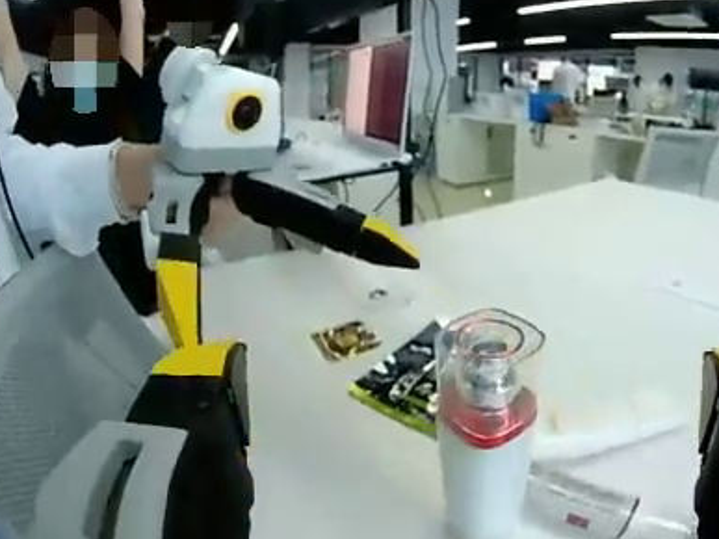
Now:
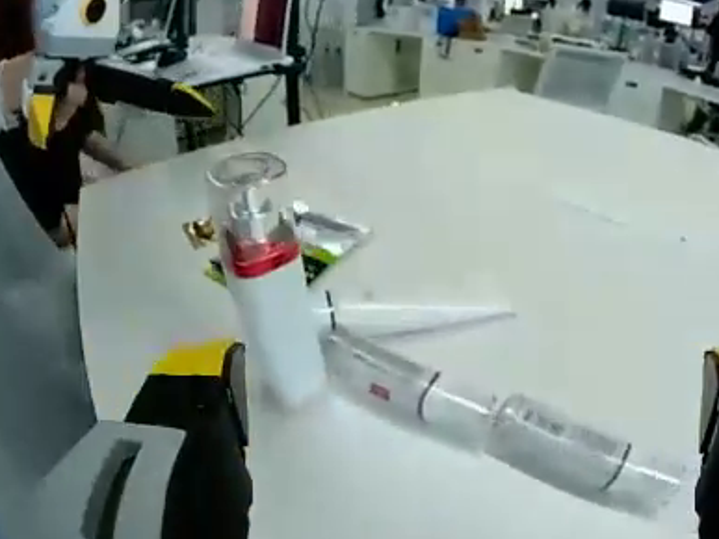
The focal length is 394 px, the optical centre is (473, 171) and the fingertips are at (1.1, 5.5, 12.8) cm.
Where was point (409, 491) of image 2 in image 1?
out of view
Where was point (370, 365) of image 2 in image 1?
[571, 498]
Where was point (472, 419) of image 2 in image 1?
out of view
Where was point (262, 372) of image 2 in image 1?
[452, 515]
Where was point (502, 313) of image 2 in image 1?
[676, 426]
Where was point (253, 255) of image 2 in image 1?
[491, 427]
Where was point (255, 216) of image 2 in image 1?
[497, 389]
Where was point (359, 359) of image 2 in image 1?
[558, 494]
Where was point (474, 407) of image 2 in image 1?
[678, 528]
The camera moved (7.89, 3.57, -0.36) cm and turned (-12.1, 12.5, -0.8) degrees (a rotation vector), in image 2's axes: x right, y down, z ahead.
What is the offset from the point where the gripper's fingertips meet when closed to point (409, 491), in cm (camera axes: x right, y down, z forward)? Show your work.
In image 1: out of view, so can't triangulate
Estimated depth ≈ 16.8 cm
Right of the camera ≈ -3.7 cm
Down from the camera ≈ 18.4 cm
Offset = (right, down, depth) − fingertips = (-3.7, 18.4, 16.8) − (1.1, 5.5, 12.8) = (-4.8, 12.9, 4.0) cm
Is that point where the fingertips would close? no
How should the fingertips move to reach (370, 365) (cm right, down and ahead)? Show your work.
In image 1: (571, 498)
Lens distortion: too large to triangulate
Estimated depth ≈ 22.4 cm
Right of the camera ≈ -6.6 cm
Down from the camera ≈ 12.4 cm
Offset = (right, down, depth) − fingertips = (-6.6, 12.4, 22.4) − (1.1, 5.5, 12.8) = (-7.7, 6.9, 9.6) cm
Is that point where the fingertips would close? no
